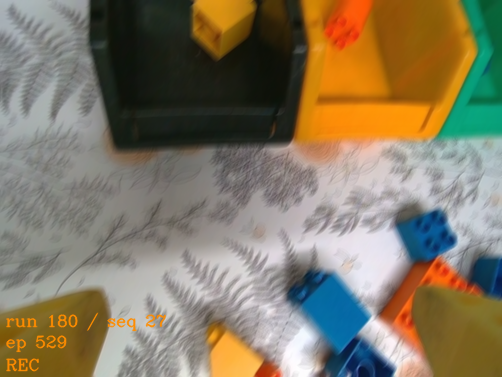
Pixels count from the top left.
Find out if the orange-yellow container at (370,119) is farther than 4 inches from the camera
Yes
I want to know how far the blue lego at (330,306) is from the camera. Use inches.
7.6
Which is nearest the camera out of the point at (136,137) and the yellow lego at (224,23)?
point at (136,137)
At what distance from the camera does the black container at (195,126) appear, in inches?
7.8
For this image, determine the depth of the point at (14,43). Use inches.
8.9
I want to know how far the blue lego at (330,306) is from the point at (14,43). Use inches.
11.6
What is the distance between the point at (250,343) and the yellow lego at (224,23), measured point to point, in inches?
9.0
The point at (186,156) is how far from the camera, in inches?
9.1
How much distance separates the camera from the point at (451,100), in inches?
8.7
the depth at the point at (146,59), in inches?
9.5
